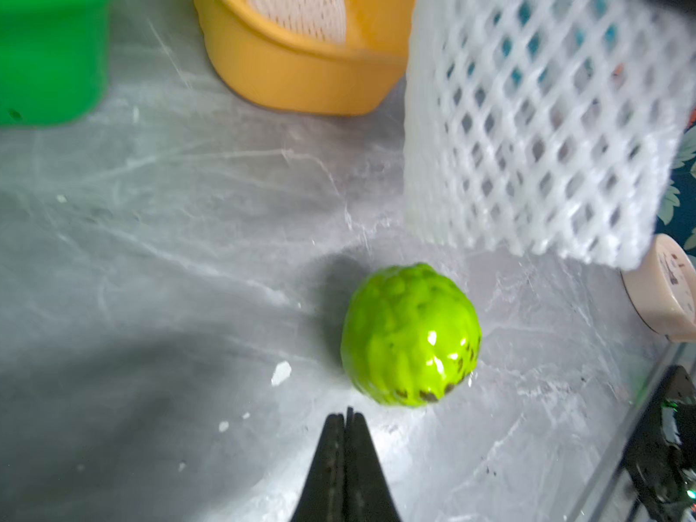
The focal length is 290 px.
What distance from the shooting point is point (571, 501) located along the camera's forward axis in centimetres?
23.0

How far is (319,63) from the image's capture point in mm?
174

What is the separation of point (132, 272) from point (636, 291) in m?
0.548

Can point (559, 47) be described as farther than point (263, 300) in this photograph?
No

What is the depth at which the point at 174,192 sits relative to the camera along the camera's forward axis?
16.8 centimetres

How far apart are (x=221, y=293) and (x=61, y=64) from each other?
0.386ft

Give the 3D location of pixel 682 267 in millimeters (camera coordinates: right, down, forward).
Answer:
(490, 9, 423)

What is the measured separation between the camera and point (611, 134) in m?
0.072

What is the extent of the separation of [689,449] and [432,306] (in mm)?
360

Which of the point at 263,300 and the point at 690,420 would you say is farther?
the point at 690,420

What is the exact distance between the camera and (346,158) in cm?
23.6

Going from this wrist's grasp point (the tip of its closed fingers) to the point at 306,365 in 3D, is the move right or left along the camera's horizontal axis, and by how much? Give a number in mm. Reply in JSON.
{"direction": "left", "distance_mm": 26}

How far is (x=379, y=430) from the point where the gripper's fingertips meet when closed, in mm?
98

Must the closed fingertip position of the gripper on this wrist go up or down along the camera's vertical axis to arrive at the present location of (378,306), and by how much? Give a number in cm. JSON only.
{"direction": "up", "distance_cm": 3.0}

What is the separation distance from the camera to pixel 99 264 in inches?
5.63

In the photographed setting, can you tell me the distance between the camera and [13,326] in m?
0.123

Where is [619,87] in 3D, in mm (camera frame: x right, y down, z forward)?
(66, -39, 70)

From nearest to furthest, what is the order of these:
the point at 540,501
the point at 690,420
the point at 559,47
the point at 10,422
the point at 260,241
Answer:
the point at 559,47
the point at 10,422
the point at 260,241
the point at 540,501
the point at 690,420

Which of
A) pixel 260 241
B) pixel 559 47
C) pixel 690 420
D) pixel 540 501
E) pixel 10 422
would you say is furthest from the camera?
pixel 690 420

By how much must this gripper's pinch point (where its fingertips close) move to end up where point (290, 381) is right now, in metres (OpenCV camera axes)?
(-0.033, 0.013, 0.070)

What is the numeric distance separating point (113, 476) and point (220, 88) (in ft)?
0.698

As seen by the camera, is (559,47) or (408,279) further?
(408,279)

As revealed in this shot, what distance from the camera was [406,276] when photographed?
0.481 ft

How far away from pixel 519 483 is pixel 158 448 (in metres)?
0.239

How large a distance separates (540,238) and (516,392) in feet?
0.694

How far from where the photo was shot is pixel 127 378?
134 mm

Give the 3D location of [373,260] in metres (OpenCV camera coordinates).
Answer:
(0.019, 0.000, 0.216)
